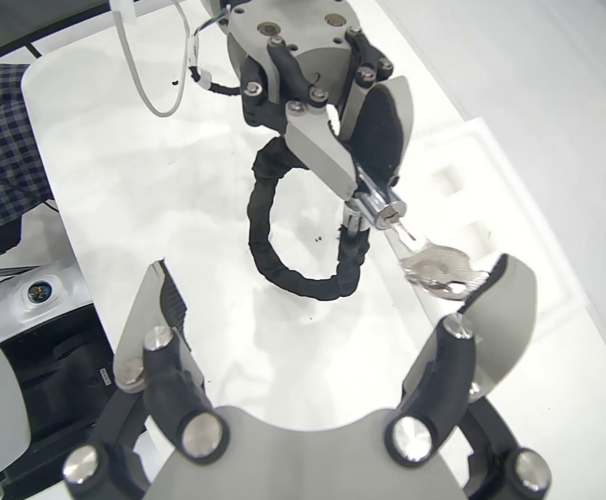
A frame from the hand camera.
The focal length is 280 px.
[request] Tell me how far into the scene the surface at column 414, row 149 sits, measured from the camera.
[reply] 37.2 cm
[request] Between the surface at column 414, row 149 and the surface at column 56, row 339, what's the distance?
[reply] 81.6 cm
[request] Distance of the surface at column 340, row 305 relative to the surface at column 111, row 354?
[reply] 58.1 cm
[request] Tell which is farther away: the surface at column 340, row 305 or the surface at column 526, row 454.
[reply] The surface at column 340, row 305
